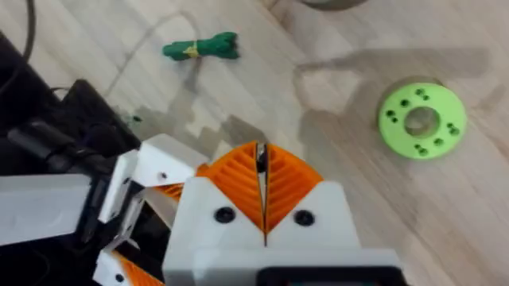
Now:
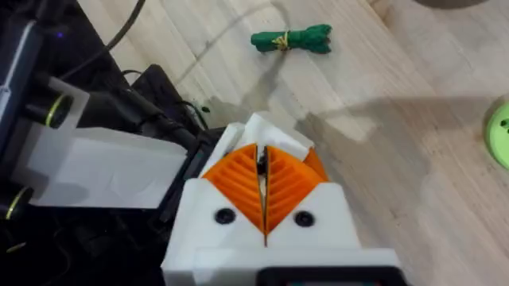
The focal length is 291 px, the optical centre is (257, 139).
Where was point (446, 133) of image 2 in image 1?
[347, 123]
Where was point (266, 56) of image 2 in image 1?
[182, 64]
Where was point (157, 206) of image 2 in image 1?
[74, 231]
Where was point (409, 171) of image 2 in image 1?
[321, 160]
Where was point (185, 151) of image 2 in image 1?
[89, 180]
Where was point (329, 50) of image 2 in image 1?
[238, 55]
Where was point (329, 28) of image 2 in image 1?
[234, 35]
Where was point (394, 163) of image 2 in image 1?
[307, 154]
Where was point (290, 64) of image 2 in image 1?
[206, 71]
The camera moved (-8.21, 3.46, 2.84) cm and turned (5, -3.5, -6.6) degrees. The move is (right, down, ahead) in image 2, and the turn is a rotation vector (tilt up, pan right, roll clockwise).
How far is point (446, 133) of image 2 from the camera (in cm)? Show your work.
Match in image 1: (347, 123)
Lens distortion: small
Without the rotation = (347, 123) rotated by (-5, 3.5, 6.6) degrees = (367, 160)
Parallax in x = 367 - 446 = -79 px
Pixels from centre = 367 - 257 = 110 px
Depth = (focal length * move right - pixels from centre * move ahead) / parallax = (291 * (-8.21) - 110 * 2.84) / (-79) = (-2389.11 - 312.4) / (-79) = -2701.51 / (-79) = 34.2 cm
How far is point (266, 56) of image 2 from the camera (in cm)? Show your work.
Match in image 1: (182, 64)
Lens distortion: small
Without the rotation = (182, 64) rotated by (-5, 3.5, 6.6) degrees = (209, 84)
Parallax in x = 209 - 266 = -57 px
Pixels from centre = 209 - 257 = -48 px
Depth = (focal length * move right - pixels from centre * move ahead) / parallax = (291 * (-8.21) - (-48) * 2.84) / (-57) = (-2389.11 - (-136.32)) / (-57) = -2252.79 / (-57) = 39.5 cm
